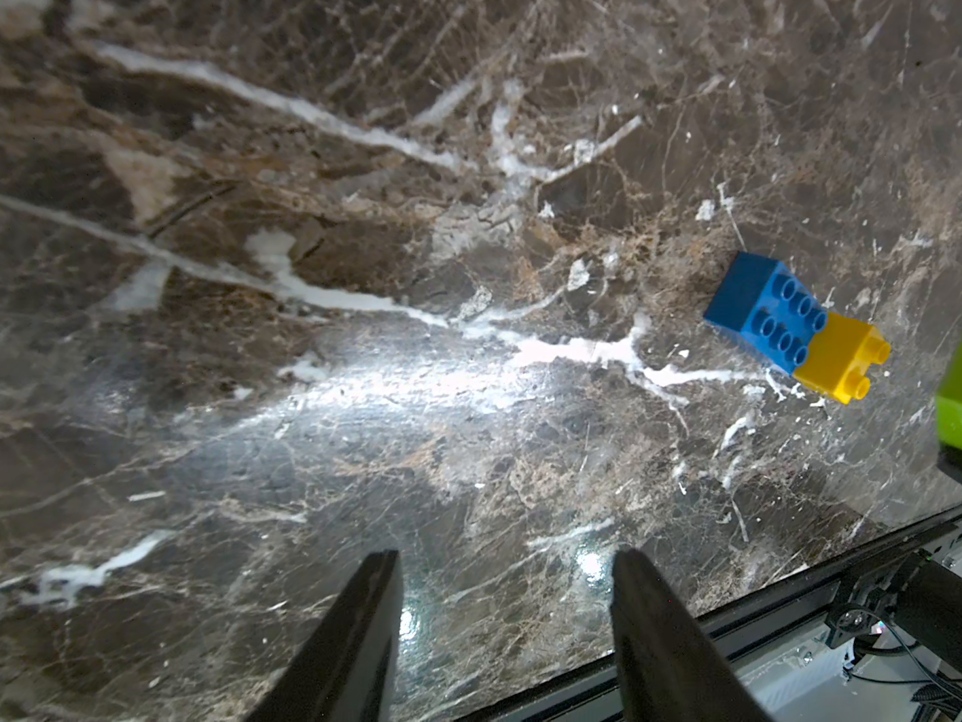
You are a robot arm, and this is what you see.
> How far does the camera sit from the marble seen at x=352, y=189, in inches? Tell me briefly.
The marble seen at x=352, y=189 appears at a camera distance of 4.8 inches.
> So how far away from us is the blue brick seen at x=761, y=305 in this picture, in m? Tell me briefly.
The z-distance from the camera to the blue brick seen at x=761, y=305 is 0.188 metres.
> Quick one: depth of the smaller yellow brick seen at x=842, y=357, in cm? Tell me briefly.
The smaller yellow brick seen at x=842, y=357 is at a depth of 19.8 centimetres.
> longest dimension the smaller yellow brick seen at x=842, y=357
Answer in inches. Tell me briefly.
Taking its longest dimension, the smaller yellow brick seen at x=842, y=357 measures about 1.3 inches.
